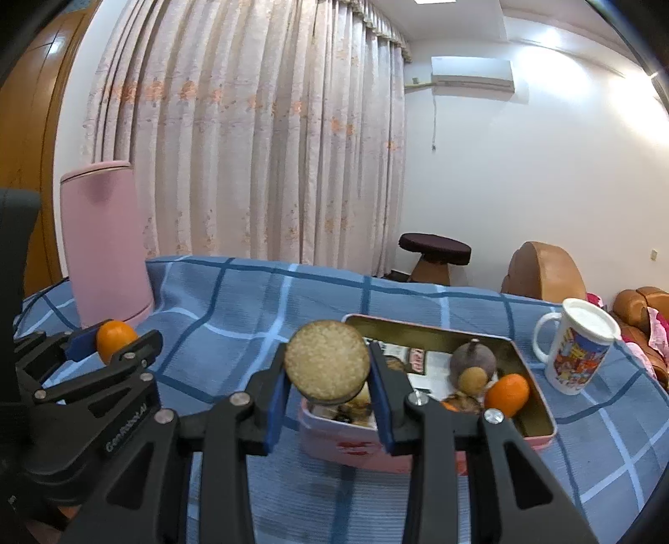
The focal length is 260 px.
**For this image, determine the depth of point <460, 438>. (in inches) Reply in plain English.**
The camera is 2.4 inches from point <460, 438>.

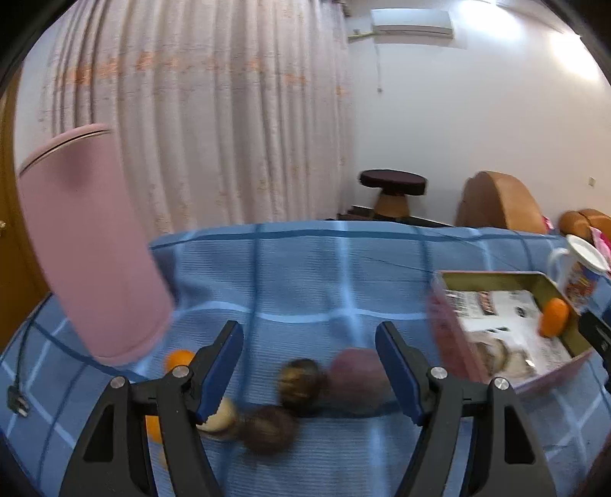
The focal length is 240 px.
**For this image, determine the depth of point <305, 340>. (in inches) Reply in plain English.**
The camera is 8.5 inches from point <305, 340>.

